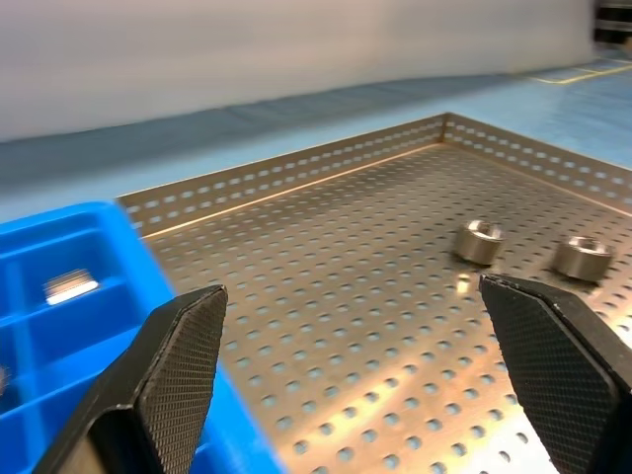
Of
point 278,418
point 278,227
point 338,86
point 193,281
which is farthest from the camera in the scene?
point 338,86

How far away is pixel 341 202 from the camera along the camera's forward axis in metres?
0.38

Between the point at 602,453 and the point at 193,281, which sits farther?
the point at 193,281

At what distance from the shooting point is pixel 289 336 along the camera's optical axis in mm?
247

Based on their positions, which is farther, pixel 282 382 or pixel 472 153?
pixel 472 153

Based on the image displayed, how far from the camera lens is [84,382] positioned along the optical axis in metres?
0.17

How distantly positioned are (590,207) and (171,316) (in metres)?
0.43

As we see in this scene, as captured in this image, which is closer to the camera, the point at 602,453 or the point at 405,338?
the point at 602,453

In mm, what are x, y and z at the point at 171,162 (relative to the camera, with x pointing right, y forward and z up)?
(-167, 444, 90)

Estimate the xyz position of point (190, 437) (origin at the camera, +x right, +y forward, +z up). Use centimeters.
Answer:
(-2.5, 7.7, -3.9)

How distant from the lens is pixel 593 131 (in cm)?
56.7

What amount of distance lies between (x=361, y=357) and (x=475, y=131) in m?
0.35

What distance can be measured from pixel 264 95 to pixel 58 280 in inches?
18.67

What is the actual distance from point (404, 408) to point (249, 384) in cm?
8.5

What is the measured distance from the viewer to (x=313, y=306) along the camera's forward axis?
0.27m

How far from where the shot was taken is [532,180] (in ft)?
1.41

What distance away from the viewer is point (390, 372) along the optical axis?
0.23 m

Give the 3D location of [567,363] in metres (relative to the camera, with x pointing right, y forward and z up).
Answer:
(0.045, 0.070, -0.022)

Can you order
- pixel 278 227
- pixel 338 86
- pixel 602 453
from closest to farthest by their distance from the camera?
pixel 602 453 → pixel 278 227 → pixel 338 86

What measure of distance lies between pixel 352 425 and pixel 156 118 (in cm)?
50.6

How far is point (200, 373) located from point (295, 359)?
152 millimetres

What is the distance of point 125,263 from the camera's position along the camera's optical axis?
20.8 centimetres

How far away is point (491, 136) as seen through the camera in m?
0.46
